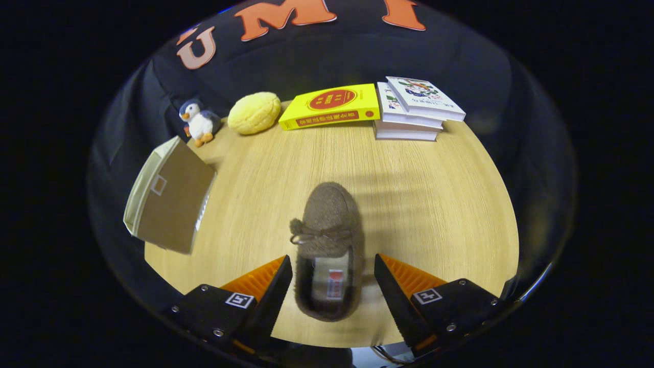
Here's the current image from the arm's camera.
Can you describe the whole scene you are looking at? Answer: A brown shoe sits on a light wooden table between my two gripper fingers. Behind it are a penguin toy, a round yellow object, a yellow book and some white books, with an open box on the left. Orange letters stand out against the dark background.
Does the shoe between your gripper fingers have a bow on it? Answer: Yes, there is a small bow on top of the shoe.
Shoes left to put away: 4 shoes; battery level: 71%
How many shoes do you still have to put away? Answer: I still have 4 shoes to put away.
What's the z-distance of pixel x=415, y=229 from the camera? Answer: Around 23.8 centimeters.
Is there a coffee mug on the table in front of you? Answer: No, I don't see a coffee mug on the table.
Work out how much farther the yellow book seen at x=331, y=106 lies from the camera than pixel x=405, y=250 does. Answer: Estimated 13.3 centimeters.
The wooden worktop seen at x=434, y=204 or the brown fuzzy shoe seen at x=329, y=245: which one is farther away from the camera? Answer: It would be the wooden worktop.
